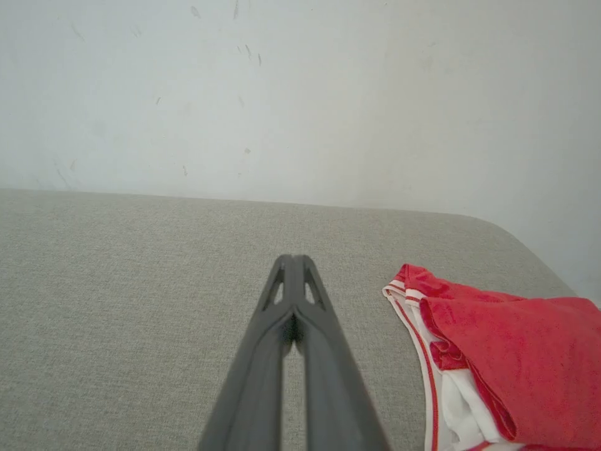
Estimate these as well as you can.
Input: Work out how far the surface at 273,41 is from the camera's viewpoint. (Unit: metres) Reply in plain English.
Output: 0.504 metres.
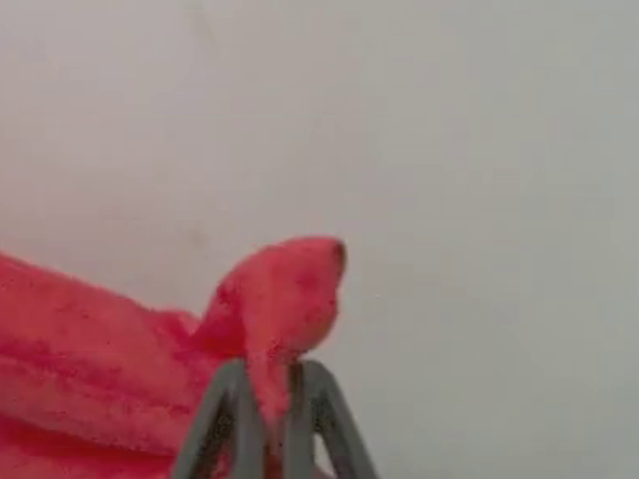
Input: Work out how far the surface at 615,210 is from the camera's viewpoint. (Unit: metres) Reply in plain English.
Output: 0.317 metres.
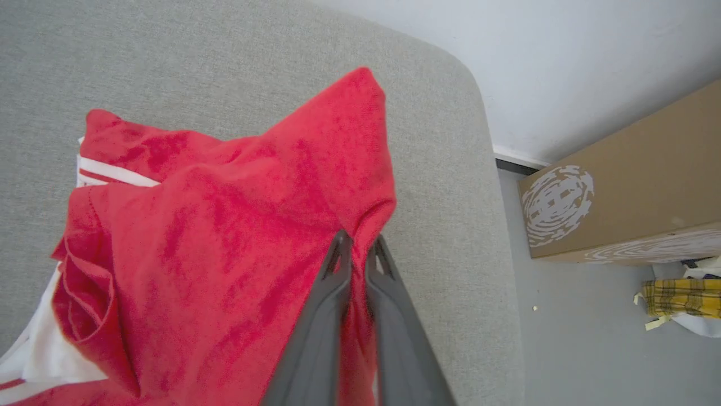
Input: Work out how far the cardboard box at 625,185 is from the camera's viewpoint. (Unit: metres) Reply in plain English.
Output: 0.569 metres.
